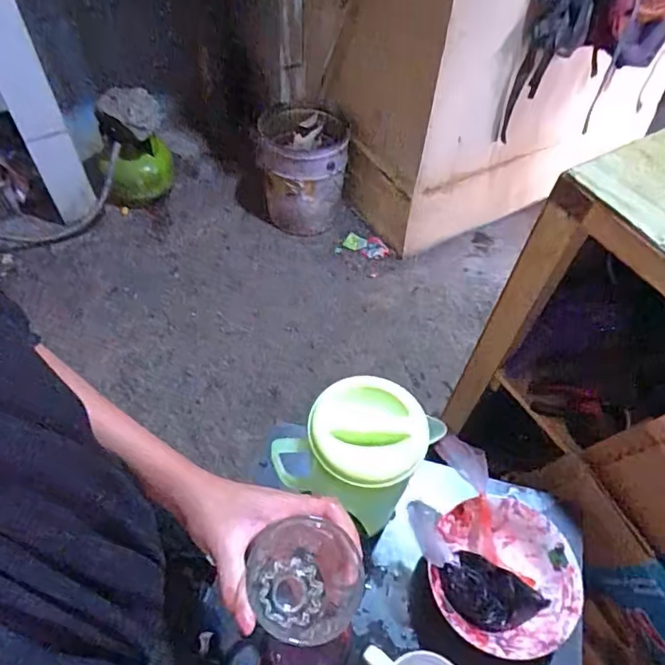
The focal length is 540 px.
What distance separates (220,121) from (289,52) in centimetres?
38.9

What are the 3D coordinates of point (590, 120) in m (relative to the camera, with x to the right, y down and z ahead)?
(0.752, -0.617, 1.573)

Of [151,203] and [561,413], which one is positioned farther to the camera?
[151,203]

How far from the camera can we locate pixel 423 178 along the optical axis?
1579 millimetres

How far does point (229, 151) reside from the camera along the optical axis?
5.824 ft

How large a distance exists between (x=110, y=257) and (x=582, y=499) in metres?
1.497

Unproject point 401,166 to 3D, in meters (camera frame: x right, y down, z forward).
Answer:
(0.206, -0.496, 1.612)

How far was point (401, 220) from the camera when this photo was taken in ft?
5.633

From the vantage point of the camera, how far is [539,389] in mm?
772

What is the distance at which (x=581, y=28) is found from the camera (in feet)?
4.510

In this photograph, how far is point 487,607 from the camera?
0.544 m

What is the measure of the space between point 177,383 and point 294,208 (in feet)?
2.165

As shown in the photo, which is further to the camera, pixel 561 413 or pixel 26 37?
pixel 26 37

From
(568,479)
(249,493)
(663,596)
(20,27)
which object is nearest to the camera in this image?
(249,493)

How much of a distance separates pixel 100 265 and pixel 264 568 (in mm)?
1494

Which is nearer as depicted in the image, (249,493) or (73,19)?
(249,493)

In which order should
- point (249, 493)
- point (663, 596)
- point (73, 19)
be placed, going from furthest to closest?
point (73, 19) > point (663, 596) > point (249, 493)

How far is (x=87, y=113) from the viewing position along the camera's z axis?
5.425 ft

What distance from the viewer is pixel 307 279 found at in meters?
1.707

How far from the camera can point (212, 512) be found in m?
0.375

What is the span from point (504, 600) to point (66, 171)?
171.3 cm

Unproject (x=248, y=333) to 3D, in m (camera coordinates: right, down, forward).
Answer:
(-0.253, 0.004, 1.623)

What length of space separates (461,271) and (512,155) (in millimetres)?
408
